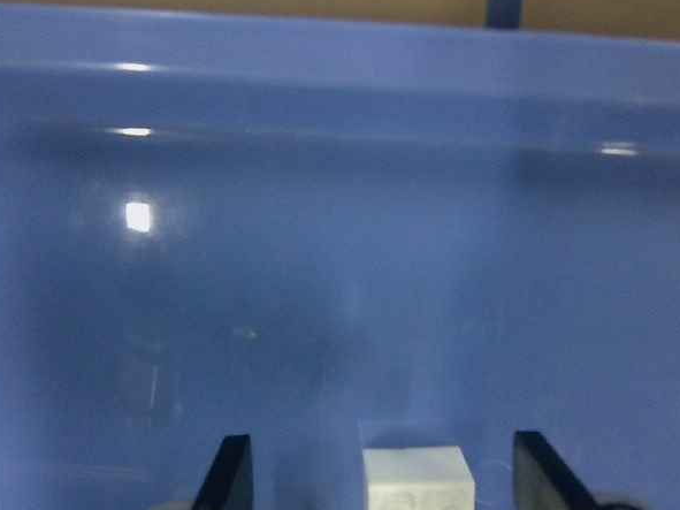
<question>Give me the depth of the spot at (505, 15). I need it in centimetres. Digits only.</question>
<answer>15.5</answer>
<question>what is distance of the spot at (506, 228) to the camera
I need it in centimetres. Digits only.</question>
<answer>16.7</answer>
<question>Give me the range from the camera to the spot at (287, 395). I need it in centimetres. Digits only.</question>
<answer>17.5</answer>
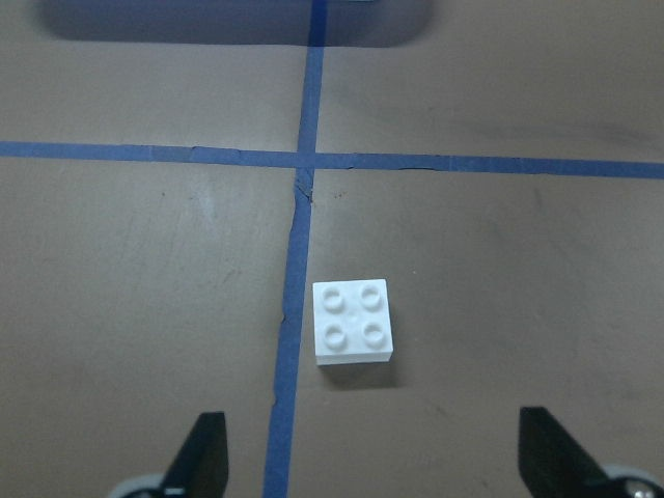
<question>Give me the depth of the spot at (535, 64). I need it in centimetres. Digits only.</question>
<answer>28.4</answer>
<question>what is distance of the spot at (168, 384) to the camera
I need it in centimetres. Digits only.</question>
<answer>21.1</answer>
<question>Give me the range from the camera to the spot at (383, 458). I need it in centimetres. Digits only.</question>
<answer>19.7</answer>
